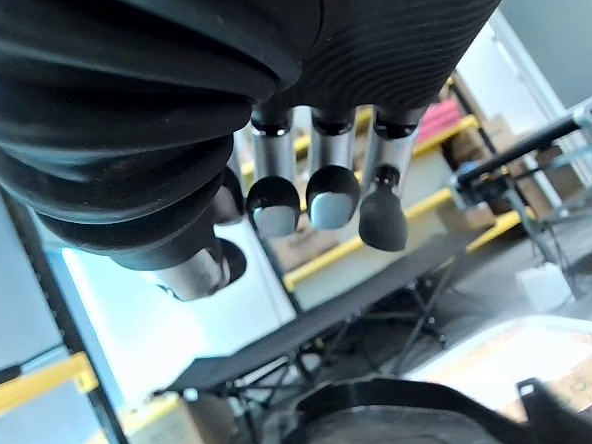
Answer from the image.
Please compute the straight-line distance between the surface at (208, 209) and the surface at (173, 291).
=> About 3.7 centimeters.
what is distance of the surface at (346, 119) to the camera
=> About 11.6 centimeters.
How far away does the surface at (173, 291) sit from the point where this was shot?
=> About 10.4 centimeters.
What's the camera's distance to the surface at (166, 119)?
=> About 5.3 centimeters.
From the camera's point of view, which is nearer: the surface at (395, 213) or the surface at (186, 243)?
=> The surface at (186, 243).
